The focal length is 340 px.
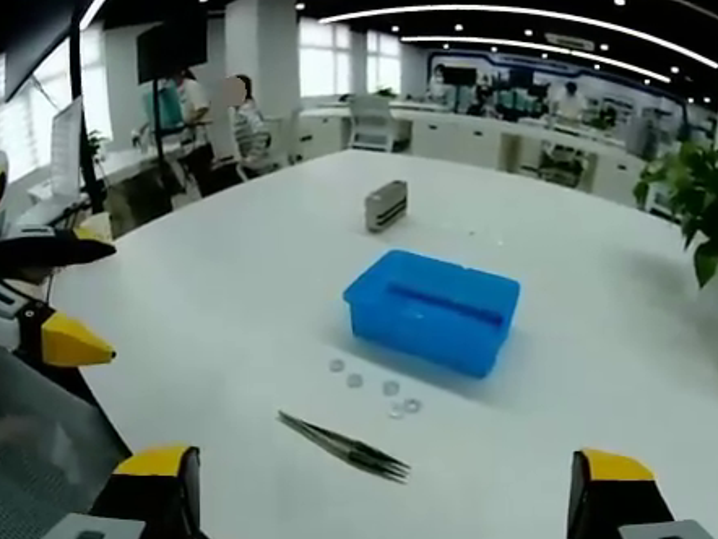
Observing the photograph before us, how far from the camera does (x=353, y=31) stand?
550.1 centimetres

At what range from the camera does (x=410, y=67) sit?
5821mm

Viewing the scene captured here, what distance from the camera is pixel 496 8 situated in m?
3.454

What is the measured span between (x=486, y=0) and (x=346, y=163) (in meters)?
4.449

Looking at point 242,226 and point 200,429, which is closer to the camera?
point 200,429

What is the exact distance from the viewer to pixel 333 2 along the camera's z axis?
164.30 inches

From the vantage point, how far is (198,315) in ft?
1.323

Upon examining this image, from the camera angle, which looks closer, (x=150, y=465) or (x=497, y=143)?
(x=150, y=465)

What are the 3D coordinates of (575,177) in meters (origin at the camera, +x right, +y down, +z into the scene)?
(2.773, -1.232, 3.699)

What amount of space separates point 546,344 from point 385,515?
25.8 centimetres

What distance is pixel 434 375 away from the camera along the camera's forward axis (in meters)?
0.315

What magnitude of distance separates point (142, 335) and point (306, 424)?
0.842 ft

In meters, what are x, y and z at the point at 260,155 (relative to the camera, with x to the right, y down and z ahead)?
(-0.667, -0.772, 2.165)

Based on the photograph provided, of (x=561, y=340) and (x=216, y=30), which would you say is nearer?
(x=561, y=340)

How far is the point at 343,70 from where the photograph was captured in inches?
227.32

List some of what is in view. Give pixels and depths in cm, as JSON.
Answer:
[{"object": "tweezers", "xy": [345, 444], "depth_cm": 25.3}]

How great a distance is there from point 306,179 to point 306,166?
0.165m

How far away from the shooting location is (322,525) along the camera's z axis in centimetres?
19.1
